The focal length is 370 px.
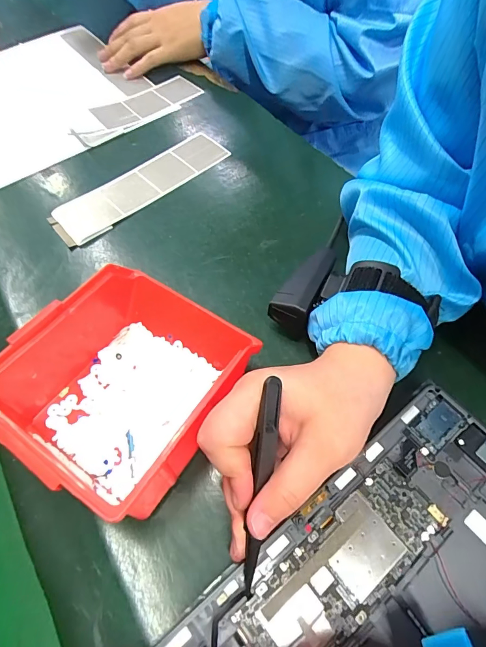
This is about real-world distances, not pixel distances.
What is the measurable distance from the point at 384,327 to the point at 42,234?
321 mm

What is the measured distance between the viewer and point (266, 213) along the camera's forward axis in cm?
36.3

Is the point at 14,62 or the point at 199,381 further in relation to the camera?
the point at 14,62

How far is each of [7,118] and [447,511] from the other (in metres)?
0.695

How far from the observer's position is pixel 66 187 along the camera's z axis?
1.256 feet

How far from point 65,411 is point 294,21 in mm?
486

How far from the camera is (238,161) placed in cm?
40.3

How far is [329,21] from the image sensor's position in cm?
42.9

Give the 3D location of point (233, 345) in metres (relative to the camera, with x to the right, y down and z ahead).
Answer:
(-0.007, 0.015, 0.258)

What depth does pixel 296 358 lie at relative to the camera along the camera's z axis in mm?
281

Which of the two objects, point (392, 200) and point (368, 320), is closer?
point (368, 320)

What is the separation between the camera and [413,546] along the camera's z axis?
0.208m

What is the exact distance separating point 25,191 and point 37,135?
0.248 metres

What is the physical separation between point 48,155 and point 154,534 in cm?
60.2

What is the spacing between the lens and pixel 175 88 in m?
0.473

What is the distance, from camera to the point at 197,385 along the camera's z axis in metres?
0.262

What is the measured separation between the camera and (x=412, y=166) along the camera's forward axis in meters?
0.250

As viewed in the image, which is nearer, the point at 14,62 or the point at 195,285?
the point at 195,285

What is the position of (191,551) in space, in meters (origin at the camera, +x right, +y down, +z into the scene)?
(-0.031, 0.138, 0.223)

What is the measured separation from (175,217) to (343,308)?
0.685 ft

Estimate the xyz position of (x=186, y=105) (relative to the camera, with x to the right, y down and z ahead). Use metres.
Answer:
(-0.069, -0.268, 0.453)

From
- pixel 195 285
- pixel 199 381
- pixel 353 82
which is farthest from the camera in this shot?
pixel 353 82

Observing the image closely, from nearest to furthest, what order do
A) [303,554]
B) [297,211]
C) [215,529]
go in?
[303,554] < [215,529] < [297,211]
